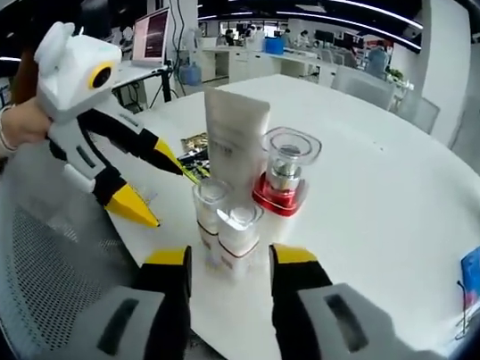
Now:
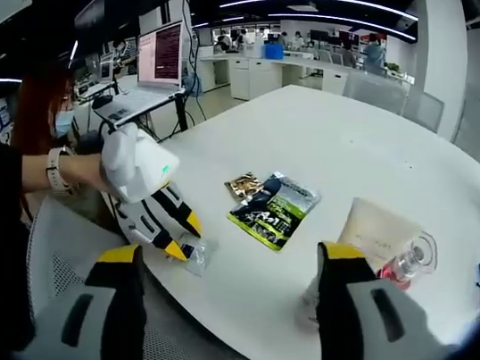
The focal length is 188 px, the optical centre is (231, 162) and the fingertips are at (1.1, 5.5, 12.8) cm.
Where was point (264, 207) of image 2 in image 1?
[206, 157]
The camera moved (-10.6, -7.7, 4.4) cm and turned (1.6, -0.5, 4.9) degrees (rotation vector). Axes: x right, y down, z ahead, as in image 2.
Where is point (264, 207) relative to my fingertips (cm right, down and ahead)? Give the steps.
Same point in image 1: (206, 157)
Lens distortion: small
Without the rotation = (206, 157) rotated by (-1.6, 0.5, -4.9) degrees = (208, 164)
Shift in x = 208 − 264 = -56 px
Pixels from centre = 208 − 231 = -23 px
Depth = (focal length × move right − pixels from centre × move ahead) ÷ shift = (188 × (-10.6) − (-23) × 4.4) ÷ (-56) = (-1992.8 − (-101.2)) ÷ (-56) = -1891.6 ÷ (-56) = 33.8 cm
Right of the camera ≈ 6.2 cm
Down from the camera ≈ 8.3 cm
Offset = (right, down, depth) − fingertips = (6.2, 8.3, 33.8) − (1.1, 5.5, 12.8) = (5.1, 2.8, 21.0) cm
Would the fingertips close on that exact spot? no
